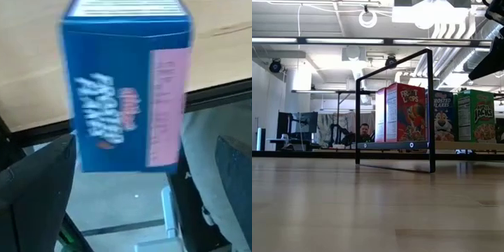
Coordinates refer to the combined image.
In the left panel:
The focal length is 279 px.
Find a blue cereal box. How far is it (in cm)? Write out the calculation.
Position in the image: (127, 72)
Endpoints: (65, 66), (188, 66)
Size in the image = 188 − 65 = 123 px
True size ≈ 4.2 cm
Depth = focal length × true size / size in the image = 279 × 4.2 / 123 = 9.5 cm
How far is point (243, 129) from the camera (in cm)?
59.5
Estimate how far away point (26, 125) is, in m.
0.269
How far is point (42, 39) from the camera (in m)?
0.218
